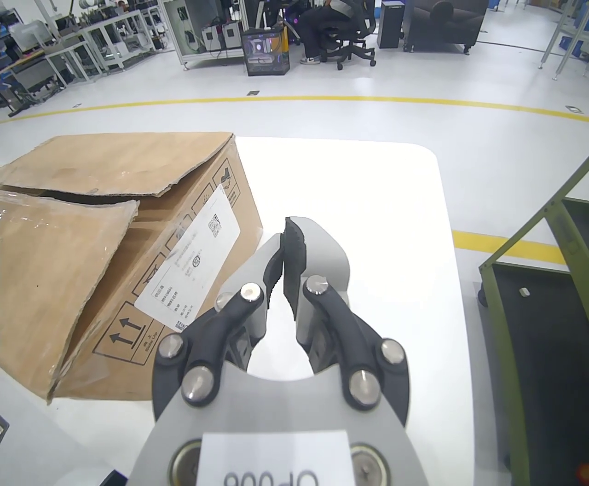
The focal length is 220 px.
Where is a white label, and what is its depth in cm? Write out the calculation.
Position in the image: (188, 267)
Opposite edges: (157, 320), (233, 213)
Size in the image = sqrt((233 - 157)^2 + (320 - 213)^2) = 131 px
Physical size ≈ 12.5 cm
Distance = focal length * physical size / size in the image = 220 * 12.5 / 131 = 21.0 cm
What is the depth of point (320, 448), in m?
0.045
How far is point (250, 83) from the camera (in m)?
2.399
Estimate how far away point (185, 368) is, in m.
0.061
